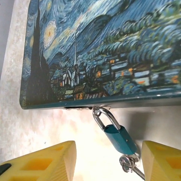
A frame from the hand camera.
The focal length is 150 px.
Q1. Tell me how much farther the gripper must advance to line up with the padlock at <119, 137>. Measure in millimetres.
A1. 23 mm

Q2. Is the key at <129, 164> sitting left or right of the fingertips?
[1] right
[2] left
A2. 1

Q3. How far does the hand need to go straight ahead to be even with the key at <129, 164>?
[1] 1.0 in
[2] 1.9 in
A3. 1

